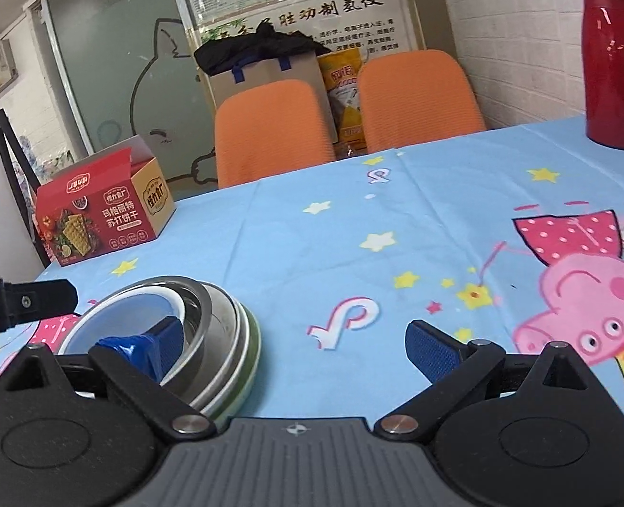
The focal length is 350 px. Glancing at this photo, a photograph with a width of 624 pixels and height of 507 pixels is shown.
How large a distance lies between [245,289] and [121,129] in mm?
1613

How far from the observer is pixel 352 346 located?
0.850ft

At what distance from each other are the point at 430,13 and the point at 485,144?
3.485ft

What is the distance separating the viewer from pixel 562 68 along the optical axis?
606mm

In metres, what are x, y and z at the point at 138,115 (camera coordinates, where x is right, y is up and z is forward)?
(-0.849, 0.667, 1.500)

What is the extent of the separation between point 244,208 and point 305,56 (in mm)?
908

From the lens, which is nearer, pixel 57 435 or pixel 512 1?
pixel 57 435

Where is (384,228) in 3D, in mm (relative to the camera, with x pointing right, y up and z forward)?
(81, 27, 392)

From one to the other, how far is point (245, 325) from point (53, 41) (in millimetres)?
2000

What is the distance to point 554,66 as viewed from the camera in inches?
25.10

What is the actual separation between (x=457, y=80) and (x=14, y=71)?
7.435 ft

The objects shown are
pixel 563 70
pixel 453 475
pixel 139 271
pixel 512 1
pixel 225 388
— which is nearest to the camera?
pixel 453 475

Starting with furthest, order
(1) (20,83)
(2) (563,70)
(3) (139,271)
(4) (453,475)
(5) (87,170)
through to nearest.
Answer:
(1) (20,83) > (2) (563,70) > (5) (87,170) > (3) (139,271) > (4) (453,475)

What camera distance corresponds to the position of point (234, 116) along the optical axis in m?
1.022

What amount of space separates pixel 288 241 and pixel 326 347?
0.609 ft

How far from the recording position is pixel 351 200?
477 mm

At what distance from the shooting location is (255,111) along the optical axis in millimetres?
1006

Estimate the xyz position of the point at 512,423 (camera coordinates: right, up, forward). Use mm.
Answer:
(37, -32, 53)

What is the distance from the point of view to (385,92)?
969 millimetres

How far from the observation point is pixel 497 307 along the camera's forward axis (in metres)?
0.246

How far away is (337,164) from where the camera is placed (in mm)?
616

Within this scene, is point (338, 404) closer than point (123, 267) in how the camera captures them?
Yes

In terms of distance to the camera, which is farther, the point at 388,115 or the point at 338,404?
the point at 388,115
